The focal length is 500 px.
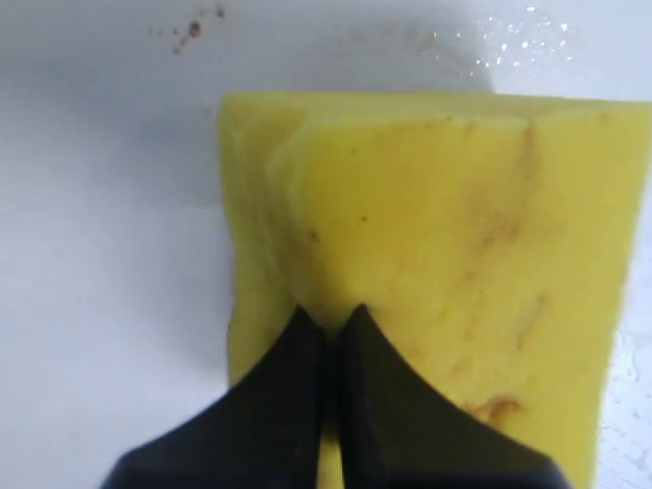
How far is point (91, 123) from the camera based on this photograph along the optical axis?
0.173 metres

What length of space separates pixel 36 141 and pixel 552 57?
0.622 ft

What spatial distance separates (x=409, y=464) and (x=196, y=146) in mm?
148

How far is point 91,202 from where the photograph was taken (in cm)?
17.8

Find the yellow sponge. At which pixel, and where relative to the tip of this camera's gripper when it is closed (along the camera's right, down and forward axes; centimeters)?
(458, 234), offset (3.4, -3.1, 1.3)

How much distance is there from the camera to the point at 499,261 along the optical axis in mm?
144

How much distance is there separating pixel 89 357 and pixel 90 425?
1.12 inches

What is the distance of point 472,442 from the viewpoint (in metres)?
0.061

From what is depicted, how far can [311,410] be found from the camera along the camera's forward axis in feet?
0.233

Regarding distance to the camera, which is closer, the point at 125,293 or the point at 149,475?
the point at 149,475

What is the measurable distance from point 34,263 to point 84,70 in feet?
0.228

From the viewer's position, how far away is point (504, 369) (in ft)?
0.510

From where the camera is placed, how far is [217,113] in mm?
180

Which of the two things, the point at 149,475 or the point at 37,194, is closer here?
the point at 149,475

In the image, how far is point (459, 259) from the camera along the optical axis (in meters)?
0.135

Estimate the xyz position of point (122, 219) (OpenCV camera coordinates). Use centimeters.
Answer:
(-7.3, -0.2, 18.2)

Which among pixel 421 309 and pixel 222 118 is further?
pixel 222 118

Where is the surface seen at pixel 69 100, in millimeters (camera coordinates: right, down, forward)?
(-86, -42, 170)

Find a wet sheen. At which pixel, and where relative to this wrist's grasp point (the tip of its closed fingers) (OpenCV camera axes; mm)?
[509, 42], offset (68, -102, 69)
